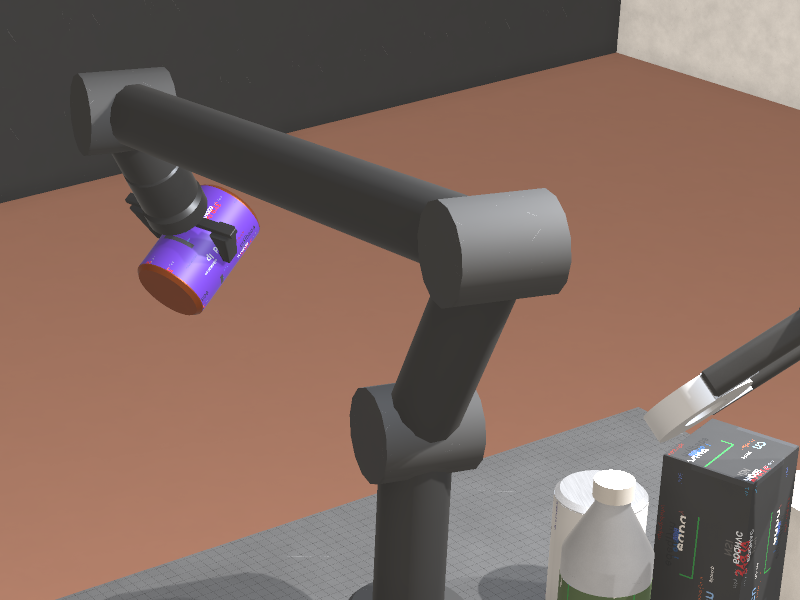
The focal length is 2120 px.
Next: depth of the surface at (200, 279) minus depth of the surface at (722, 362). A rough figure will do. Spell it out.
sixty-seven centimetres

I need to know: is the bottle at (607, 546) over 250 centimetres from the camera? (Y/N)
N

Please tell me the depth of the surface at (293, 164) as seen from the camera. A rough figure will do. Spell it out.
one hundred fifty-eight centimetres

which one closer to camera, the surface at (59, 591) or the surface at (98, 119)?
the surface at (98, 119)

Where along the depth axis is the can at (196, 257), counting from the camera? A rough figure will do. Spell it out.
two hundred centimetres

